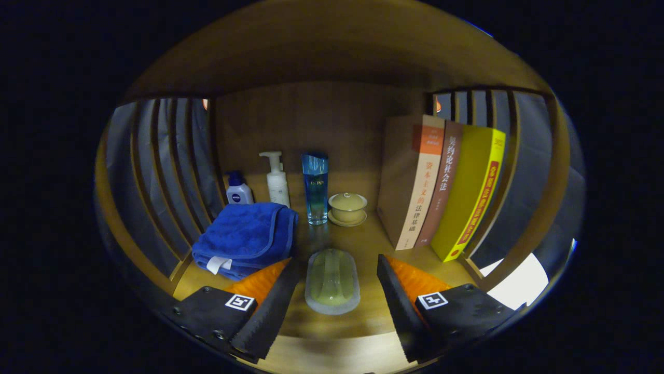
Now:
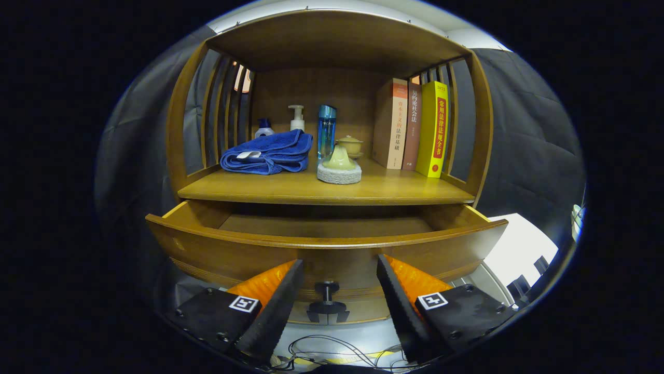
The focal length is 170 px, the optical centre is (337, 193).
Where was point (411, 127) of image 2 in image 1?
[437, 198]
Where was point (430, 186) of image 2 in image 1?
hidden
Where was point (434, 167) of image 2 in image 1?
[455, 252]
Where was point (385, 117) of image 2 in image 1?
[400, 176]
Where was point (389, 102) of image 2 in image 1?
[411, 157]
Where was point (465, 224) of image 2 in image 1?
hidden
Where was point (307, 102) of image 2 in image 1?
[286, 142]
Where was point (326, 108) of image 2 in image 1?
[312, 160]
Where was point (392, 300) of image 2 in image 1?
on the gripper
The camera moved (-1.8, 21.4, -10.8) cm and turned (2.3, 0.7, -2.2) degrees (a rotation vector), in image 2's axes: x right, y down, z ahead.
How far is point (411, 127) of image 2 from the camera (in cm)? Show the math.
In image 1: (437, 198)
Lens distortion: too large to triangulate
Depth ≈ 36.3 cm
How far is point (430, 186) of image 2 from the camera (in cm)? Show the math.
In image 1: hidden, so can't triangulate
Depth ≈ 28.8 cm
